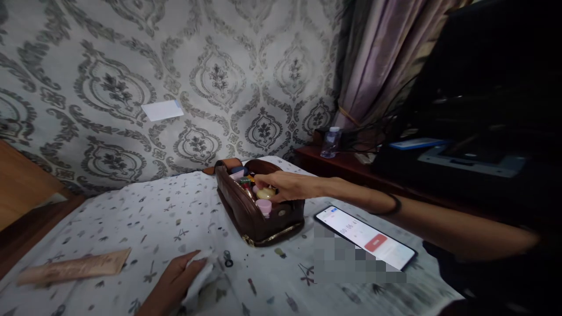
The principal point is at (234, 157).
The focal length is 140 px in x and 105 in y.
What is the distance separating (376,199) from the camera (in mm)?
186

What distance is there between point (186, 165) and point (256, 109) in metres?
0.488

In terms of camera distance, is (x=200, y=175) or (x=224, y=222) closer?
(x=224, y=222)

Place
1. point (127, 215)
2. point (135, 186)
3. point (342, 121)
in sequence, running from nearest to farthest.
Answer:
point (127, 215), point (135, 186), point (342, 121)

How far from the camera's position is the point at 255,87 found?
586mm

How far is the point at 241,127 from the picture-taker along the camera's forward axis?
66.3 centimetres

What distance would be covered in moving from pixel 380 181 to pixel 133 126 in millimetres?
906

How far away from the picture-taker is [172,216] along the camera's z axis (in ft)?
1.470

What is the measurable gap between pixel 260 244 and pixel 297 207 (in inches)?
5.30

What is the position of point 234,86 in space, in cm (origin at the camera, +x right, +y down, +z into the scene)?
(-0.1, -38.0, 55.7)

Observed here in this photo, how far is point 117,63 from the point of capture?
0.417 meters

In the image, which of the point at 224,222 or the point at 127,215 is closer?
the point at 224,222

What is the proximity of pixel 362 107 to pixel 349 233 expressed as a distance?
83.2 cm

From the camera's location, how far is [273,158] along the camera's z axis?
0.729m

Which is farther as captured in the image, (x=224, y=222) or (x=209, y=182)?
(x=209, y=182)

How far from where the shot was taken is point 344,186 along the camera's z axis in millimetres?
208

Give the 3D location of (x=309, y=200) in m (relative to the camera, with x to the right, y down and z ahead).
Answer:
(0.237, 0.180, 0.435)

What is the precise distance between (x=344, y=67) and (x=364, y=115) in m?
0.353

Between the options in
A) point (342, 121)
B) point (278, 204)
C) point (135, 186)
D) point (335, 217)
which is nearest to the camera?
point (278, 204)

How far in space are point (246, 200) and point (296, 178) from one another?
0.112 m

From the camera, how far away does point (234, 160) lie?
515mm

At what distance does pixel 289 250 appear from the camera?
1.003ft

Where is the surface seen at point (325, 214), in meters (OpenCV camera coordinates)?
(0.242, 0.200, 0.367)
